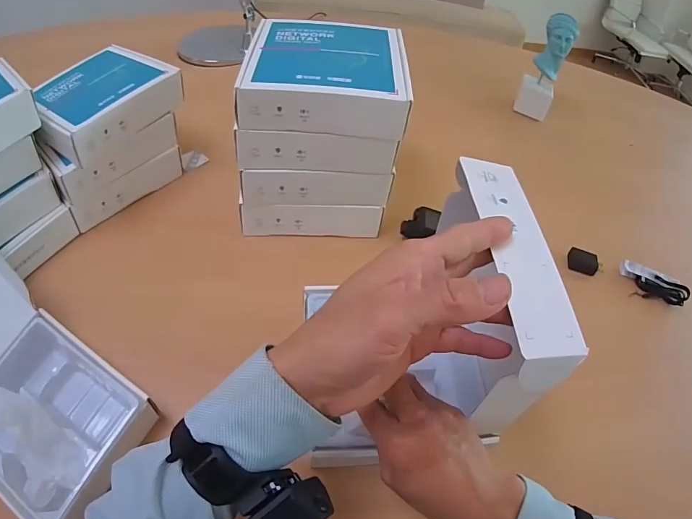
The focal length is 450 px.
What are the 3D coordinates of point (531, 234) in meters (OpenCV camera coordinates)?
(0.130, -0.018, 0.295)

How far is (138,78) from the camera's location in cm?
48.9

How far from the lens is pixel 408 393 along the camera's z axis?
309 mm

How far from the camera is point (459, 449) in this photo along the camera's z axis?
0.292 meters

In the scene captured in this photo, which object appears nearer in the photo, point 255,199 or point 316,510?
point 316,510

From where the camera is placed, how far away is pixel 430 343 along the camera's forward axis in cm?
27.8

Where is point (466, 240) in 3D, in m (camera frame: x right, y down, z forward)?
(0.072, -0.012, 0.259)

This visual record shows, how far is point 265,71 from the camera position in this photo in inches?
16.74

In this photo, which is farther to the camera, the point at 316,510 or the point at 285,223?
the point at 285,223

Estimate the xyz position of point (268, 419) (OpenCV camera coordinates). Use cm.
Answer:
(-4.2, 8.5, 22.5)

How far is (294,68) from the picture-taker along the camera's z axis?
0.431 metres

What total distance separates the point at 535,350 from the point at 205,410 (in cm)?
19.0

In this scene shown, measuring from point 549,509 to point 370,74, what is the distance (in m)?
0.437

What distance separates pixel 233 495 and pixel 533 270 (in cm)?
23.7

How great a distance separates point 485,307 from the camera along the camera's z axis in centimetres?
20.5

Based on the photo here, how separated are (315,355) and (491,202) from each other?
0.174m

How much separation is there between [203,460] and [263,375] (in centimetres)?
6.6

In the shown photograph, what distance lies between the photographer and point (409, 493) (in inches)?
11.24

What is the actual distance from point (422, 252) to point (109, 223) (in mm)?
480

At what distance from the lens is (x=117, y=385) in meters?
0.371
